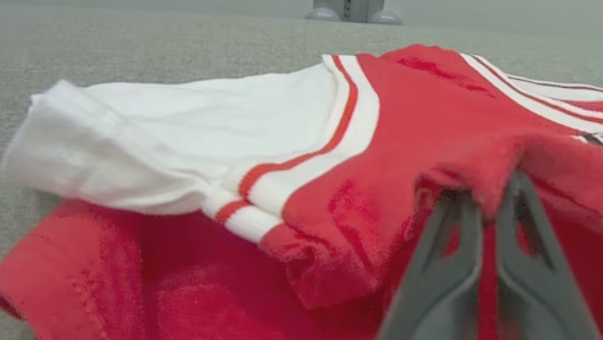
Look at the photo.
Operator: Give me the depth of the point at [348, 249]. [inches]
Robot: 5.6 inches.
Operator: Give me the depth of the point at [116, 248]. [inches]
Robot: 6.5 inches.
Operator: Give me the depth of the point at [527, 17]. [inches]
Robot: 25.3 inches.
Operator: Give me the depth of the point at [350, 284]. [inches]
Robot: 5.7 inches.
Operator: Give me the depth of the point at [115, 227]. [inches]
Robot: 6.6 inches.
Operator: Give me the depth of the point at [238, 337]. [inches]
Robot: 6.6 inches.
